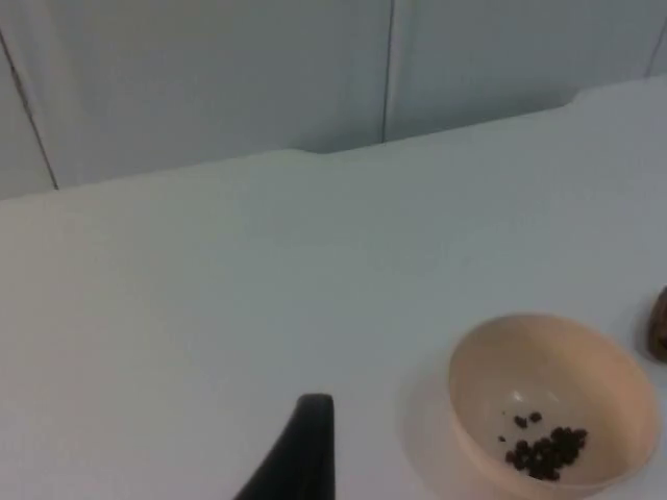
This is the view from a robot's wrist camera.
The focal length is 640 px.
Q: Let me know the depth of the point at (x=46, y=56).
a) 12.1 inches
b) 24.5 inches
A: b
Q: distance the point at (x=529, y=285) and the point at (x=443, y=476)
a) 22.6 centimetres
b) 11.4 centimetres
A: a
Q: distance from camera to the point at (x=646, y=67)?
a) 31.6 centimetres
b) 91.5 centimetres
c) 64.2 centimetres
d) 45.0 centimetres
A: b
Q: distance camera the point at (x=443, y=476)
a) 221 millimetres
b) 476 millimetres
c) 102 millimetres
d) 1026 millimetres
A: b
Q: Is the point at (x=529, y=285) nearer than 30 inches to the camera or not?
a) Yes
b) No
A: a
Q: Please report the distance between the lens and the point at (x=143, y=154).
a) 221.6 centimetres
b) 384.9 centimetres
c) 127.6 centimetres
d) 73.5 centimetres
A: d
